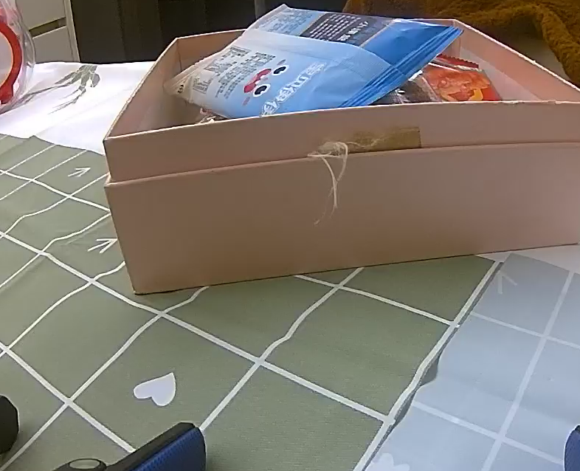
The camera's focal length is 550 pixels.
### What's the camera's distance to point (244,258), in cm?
about 21.9 cm

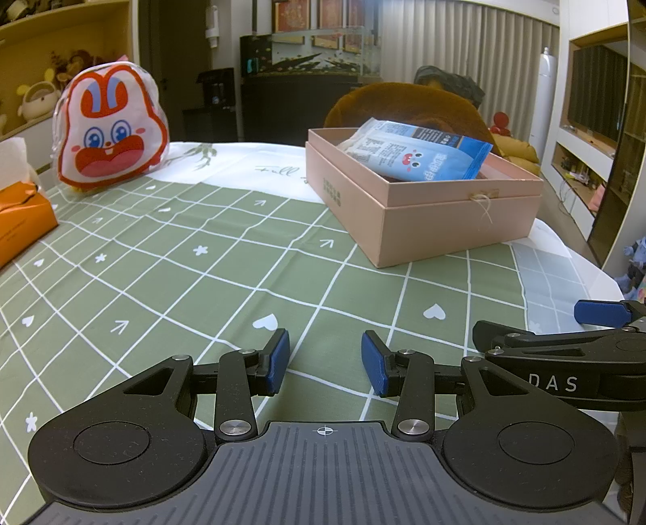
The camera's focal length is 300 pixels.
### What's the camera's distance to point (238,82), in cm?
about 194.9 cm

